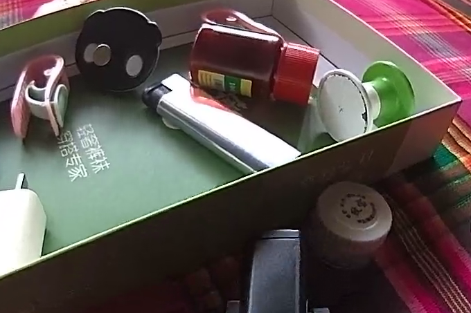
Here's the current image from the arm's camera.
- After turning this image 90 degrees to the left, is the green box located at (x=96, y=289) in the top or bottom half?
[A] bottom
[B] top
- A
- To hide the part of the green box located at (x=96, y=289), which half of the photo should you cover, the right or left?
[A] right
[B] left
- B
